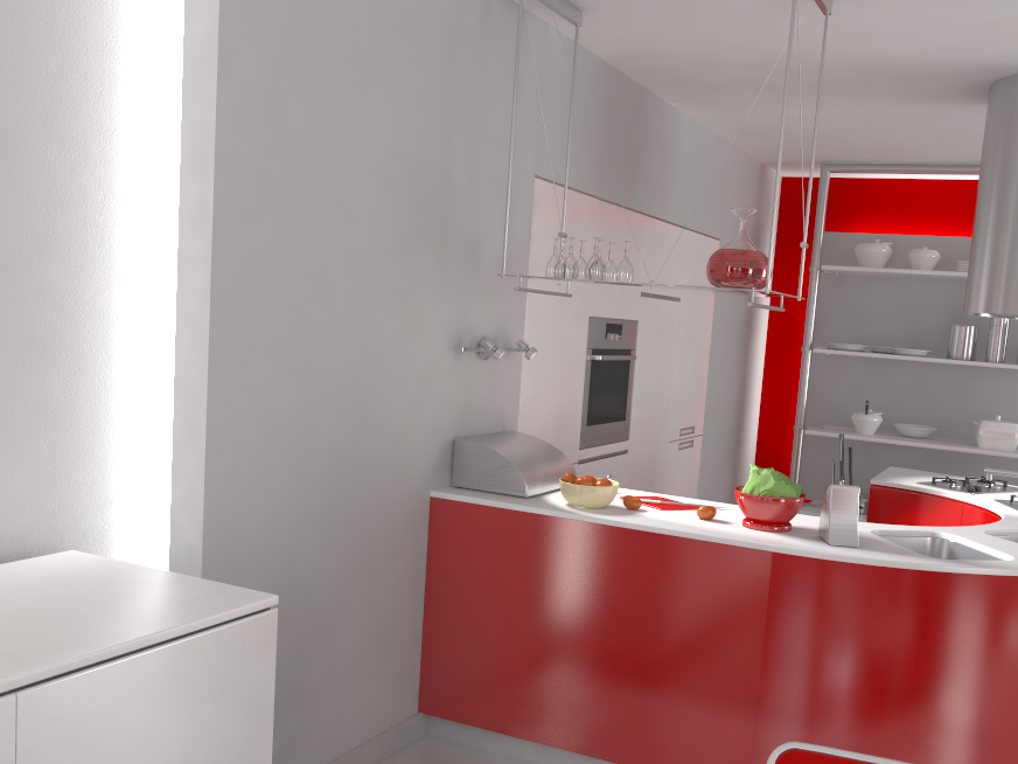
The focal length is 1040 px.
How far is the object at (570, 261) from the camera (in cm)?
349.7
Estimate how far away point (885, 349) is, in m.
6.571
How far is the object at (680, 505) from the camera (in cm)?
363.2
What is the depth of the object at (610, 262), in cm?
357.8
